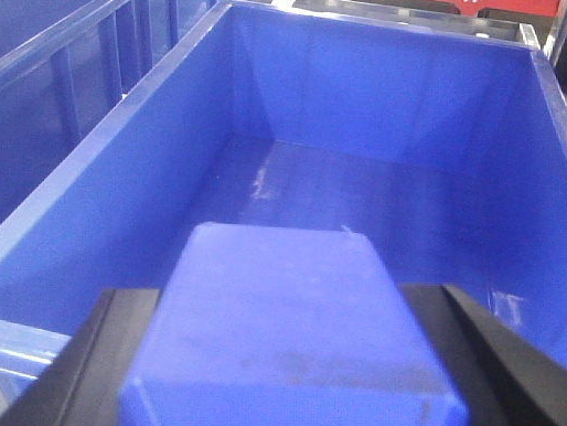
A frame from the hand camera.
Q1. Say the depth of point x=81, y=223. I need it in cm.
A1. I'd say 36.3 cm.

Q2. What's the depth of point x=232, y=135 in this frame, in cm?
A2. Its depth is about 68.3 cm.

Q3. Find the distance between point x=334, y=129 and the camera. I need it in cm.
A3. 66.0 cm.

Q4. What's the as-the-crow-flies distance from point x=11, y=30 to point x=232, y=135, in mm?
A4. Straight line: 313 mm.

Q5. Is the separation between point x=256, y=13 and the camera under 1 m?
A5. yep

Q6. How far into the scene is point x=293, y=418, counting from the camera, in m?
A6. Looks like 0.062 m.

